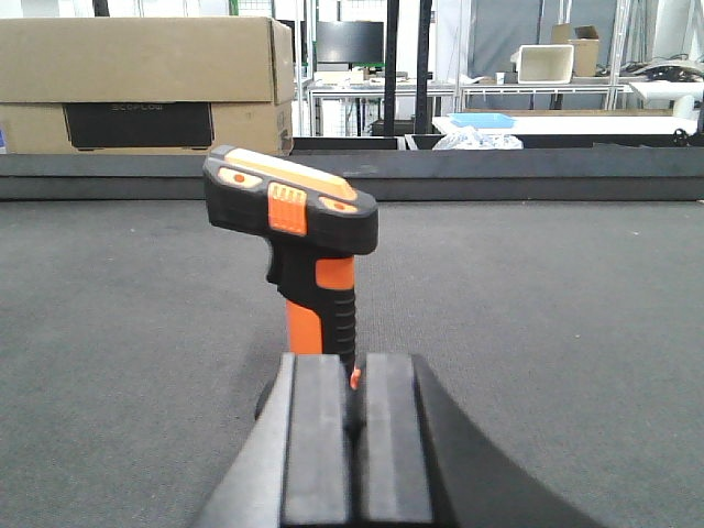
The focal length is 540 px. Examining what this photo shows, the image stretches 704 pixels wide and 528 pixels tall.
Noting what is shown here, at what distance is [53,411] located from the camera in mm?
387

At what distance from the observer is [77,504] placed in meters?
0.31

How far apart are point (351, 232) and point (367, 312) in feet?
0.80

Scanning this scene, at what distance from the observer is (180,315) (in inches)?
20.91

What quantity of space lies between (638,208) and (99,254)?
78.9 cm

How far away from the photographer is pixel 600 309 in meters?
0.53

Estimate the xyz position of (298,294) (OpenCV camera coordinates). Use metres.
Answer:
(-0.034, 0.028, 0.333)

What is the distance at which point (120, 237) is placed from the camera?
0.76 metres

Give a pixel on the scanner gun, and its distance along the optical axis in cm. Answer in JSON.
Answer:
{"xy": [292, 208], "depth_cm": 30.1}

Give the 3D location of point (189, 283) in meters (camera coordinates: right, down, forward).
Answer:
(-0.183, 0.039, 0.606)

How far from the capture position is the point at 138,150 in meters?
0.95

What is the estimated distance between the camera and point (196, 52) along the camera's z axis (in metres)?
0.89

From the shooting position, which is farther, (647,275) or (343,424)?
(647,275)

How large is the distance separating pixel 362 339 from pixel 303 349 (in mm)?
141

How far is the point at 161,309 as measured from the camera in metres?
0.54

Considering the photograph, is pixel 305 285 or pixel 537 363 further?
pixel 537 363

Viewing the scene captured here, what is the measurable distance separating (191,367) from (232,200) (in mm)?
200

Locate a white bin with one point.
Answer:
[545, 64]

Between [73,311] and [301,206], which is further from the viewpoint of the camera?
[73,311]
